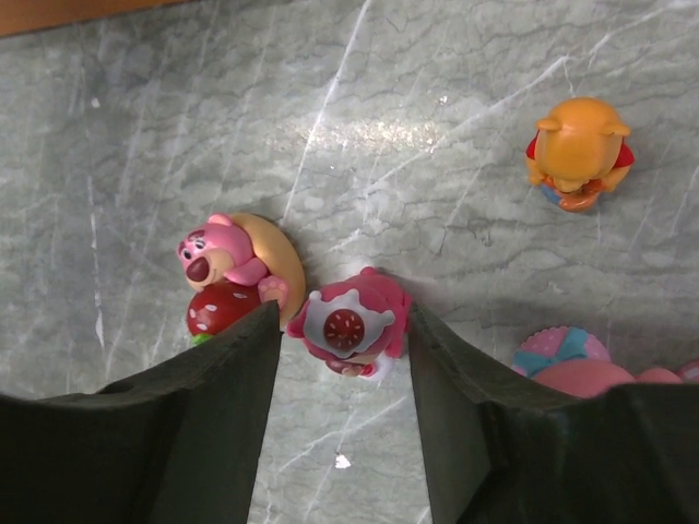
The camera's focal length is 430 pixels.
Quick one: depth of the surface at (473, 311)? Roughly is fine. 7 inches
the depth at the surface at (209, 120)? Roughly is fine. 9 inches
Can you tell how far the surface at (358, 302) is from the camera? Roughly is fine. 6 inches
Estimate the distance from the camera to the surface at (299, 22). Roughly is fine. 8 inches
